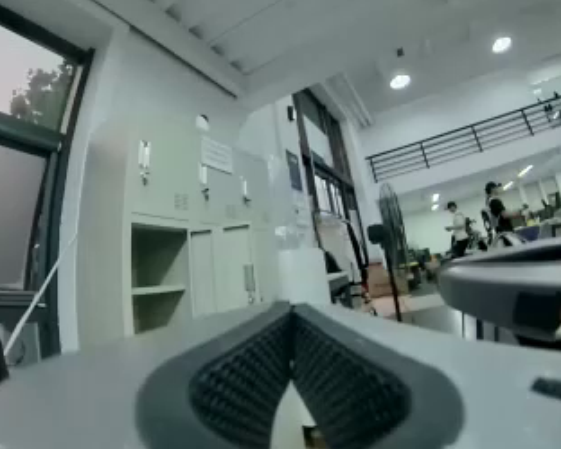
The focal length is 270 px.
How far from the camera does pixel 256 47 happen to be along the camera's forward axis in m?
1.884

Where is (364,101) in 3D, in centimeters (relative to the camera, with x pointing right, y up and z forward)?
(205.4, 296.9, 596.4)

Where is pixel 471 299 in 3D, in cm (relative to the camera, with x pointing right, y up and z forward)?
(10.0, -4.3, 12.6)

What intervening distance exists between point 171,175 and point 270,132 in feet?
6.217

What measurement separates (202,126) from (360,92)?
559.0cm

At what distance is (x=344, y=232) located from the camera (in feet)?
10.692

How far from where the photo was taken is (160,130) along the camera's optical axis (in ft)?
3.196

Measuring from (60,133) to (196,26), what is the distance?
3.941ft

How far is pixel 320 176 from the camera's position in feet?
14.967

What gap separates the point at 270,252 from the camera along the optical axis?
1.496 metres

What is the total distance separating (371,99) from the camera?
590.5 cm

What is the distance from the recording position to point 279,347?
100mm

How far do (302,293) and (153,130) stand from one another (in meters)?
1.168

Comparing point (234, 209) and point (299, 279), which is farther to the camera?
point (299, 279)

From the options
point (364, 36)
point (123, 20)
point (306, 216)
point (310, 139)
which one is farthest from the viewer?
point (310, 139)

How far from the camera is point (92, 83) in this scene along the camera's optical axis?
122.1 cm

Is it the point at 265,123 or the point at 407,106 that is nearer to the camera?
the point at 265,123

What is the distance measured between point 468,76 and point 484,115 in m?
1.074

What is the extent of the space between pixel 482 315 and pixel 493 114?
748.7 cm

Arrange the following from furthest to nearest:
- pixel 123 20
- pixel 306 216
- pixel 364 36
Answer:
1. pixel 306 216
2. pixel 364 36
3. pixel 123 20

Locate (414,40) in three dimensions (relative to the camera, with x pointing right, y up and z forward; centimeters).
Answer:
(99.4, 132.5, 156.1)

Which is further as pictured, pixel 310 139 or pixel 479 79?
pixel 479 79

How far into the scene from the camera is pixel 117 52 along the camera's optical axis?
4.090 ft
